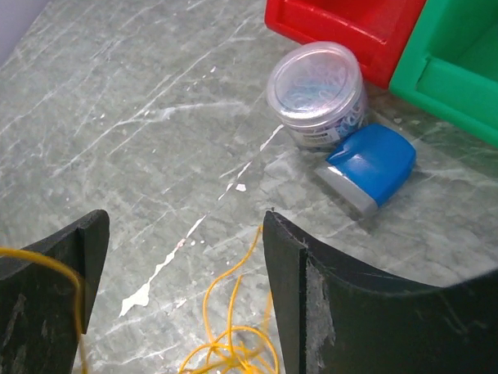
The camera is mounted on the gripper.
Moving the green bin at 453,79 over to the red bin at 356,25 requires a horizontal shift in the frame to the left.
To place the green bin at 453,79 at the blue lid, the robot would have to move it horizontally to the left in the image.
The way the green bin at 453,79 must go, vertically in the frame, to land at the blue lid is down.
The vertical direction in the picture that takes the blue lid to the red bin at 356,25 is up.
